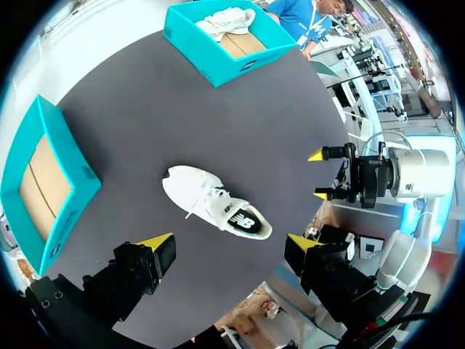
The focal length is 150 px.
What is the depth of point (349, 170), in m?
2.195
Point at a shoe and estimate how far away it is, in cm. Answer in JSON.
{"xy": [192, 188], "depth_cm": 32.4}
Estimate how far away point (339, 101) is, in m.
2.057
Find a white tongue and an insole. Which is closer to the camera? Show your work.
White tongue: pixel (221, 207), depth ≈ 30.8 cm
Insole: pixel (244, 221), depth ≈ 37.7 cm
Compare the depths: 30.8 < 37.7
Answer: white tongue
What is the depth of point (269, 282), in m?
0.782
